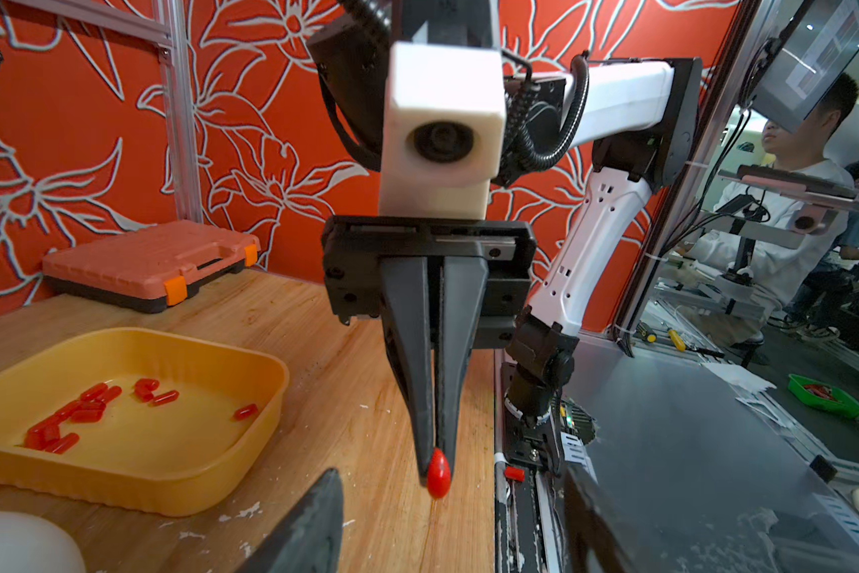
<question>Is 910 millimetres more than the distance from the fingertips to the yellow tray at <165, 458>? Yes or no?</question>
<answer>Yes.</answer>
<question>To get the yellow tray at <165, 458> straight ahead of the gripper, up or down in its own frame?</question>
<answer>Down.</answer>
